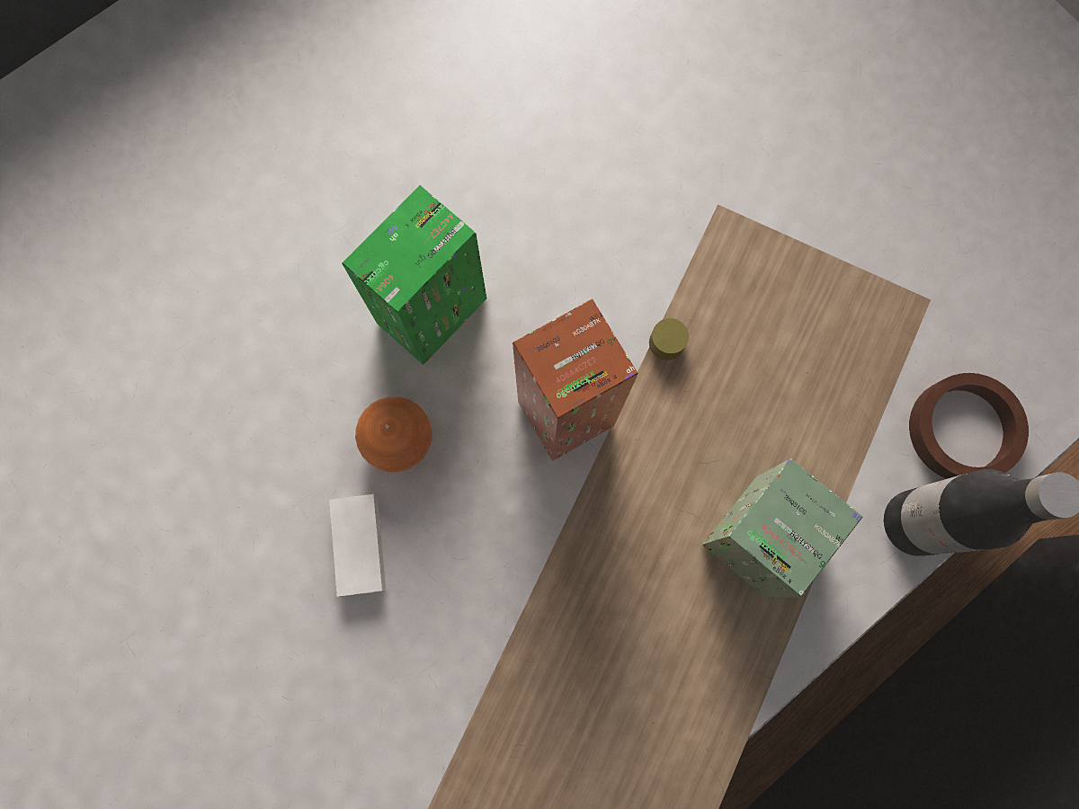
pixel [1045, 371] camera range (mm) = 847
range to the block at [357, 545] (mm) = 790
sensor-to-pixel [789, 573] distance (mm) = 694
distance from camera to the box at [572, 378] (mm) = 635
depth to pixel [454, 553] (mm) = 810
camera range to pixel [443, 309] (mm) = 776
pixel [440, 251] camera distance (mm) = 700
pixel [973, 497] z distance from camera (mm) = 665
